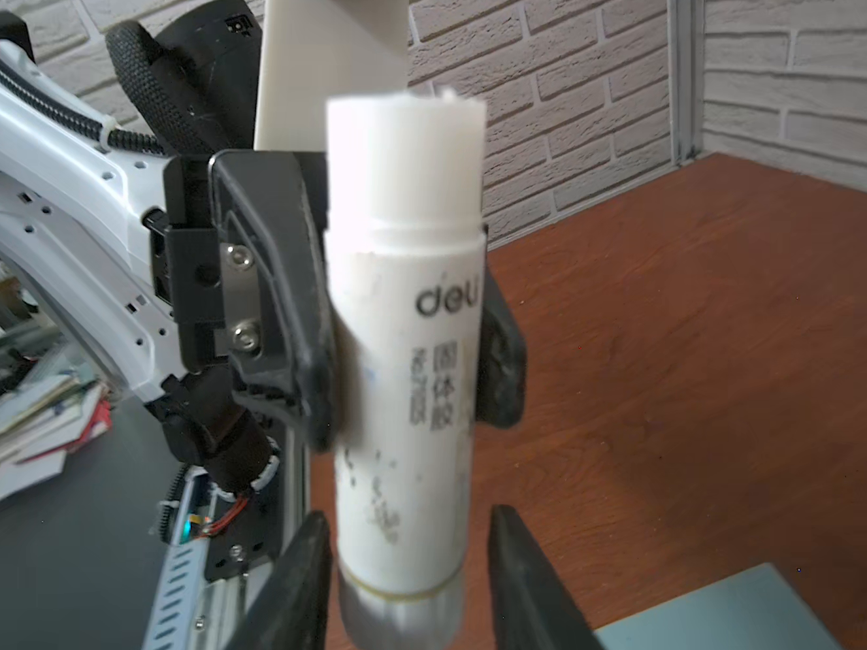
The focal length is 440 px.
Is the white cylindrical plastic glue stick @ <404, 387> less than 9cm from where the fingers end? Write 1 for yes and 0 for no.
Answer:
1
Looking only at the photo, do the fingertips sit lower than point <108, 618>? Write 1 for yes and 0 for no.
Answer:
0
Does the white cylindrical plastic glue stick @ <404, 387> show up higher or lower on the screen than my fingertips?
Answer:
higher
